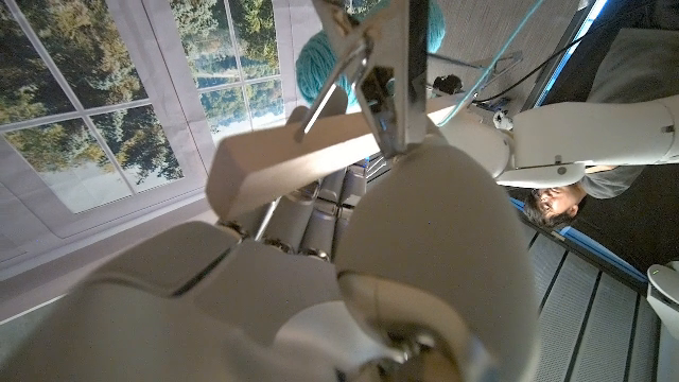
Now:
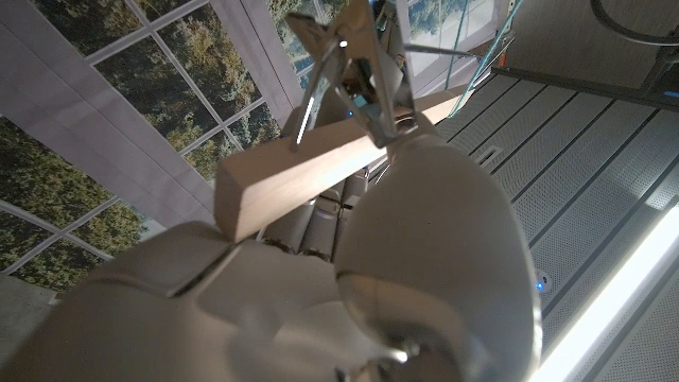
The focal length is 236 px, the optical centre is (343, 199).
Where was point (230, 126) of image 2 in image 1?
[95, 117]
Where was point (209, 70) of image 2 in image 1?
[77, 49]
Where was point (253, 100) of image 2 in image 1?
[135, 98]
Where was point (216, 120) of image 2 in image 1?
[74, 105]
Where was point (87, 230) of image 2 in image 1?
out of view
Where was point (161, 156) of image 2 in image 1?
out of view
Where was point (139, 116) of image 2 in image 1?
out of view
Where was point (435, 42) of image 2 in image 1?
hidden
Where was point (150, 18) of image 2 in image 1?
out of view
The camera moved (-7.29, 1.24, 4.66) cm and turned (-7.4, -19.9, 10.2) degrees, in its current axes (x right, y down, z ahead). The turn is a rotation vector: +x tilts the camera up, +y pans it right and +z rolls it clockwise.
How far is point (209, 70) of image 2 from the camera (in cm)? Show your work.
Same point in image 1: (77, 49)
Lens distortion: small, but non-square pixels can throw off triangulation
Depth by eye ≈ 50.7 cm
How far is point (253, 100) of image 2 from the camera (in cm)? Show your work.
Same point in image 1: (135, 98)
Lens distortion: small, but non-square pixels can throw off triangulation
Depth by eye ≈ 58.0 cm
